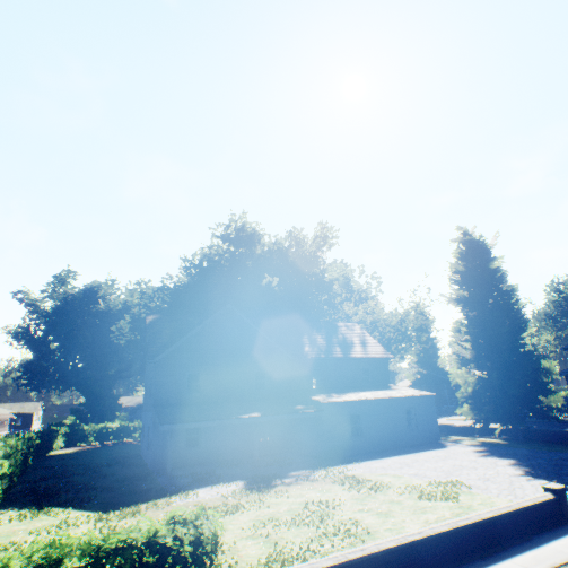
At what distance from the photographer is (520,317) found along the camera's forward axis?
79.5 feet

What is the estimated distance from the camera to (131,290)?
62.3m

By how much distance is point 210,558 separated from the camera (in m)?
6.71

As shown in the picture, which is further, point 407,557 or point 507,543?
point 507,543

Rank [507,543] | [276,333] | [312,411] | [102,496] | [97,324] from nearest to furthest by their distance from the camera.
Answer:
[507,543] < [102,496] < [312,411] < [276,333] < [97,324]

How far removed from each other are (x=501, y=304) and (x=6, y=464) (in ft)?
99.2

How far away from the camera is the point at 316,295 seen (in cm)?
4529

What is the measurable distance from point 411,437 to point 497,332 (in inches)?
385

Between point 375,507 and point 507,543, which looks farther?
point 375,507

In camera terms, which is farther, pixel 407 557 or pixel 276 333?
pixel 276 333

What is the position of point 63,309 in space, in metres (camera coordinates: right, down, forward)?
(-37.22, 4.63, 63.17)

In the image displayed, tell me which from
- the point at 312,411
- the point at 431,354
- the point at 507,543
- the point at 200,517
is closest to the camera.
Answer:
the point at 200,517

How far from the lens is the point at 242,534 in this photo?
10.8 m

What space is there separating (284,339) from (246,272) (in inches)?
677

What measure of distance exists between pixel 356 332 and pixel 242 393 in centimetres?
1466

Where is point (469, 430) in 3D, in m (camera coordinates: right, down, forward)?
(15.00, 11.96, 28.26)

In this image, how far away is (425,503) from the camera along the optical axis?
12.4 m

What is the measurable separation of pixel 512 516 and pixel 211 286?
37.9 m

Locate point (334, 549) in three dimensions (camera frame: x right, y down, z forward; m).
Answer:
(1.34, 6.95, 9.23)

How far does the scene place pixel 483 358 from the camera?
83.1 feet

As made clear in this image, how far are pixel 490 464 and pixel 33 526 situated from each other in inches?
782

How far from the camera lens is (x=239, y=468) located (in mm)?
21699

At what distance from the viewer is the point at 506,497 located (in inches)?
483
